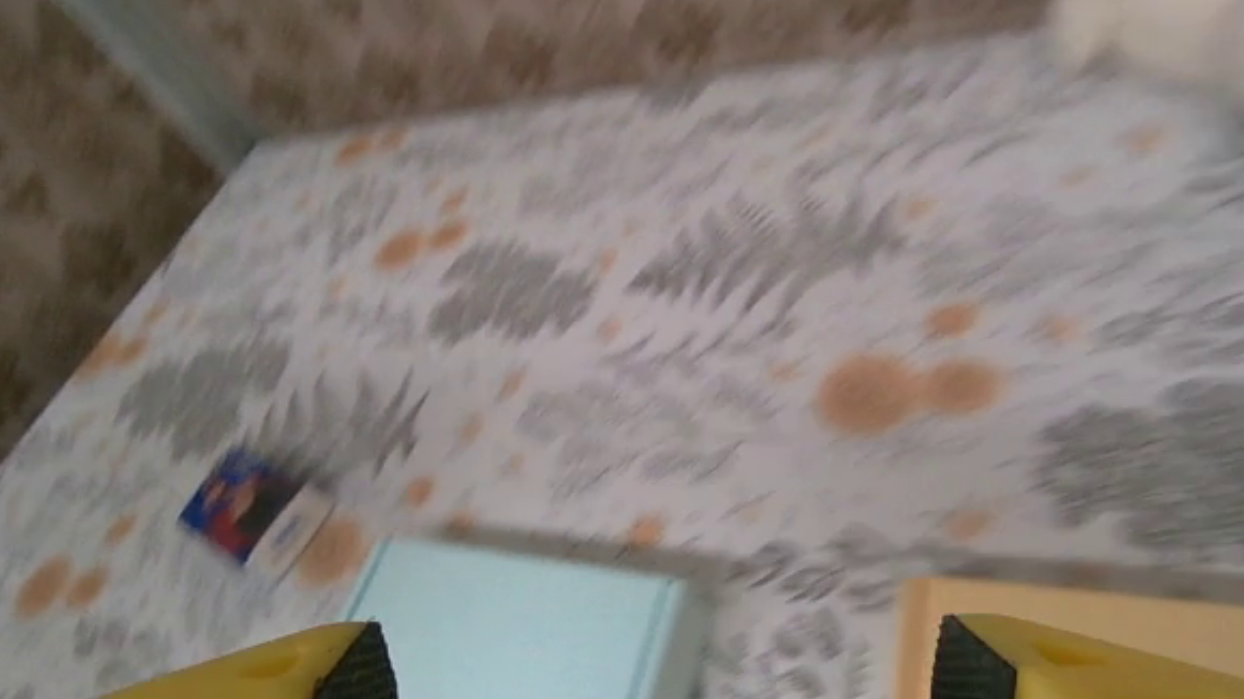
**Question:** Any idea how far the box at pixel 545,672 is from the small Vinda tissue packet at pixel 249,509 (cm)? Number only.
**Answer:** 22.4

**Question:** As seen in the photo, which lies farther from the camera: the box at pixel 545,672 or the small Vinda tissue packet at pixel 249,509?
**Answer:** small Vinda tissue packet

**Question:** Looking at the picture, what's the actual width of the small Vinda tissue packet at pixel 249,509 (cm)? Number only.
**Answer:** 4.9

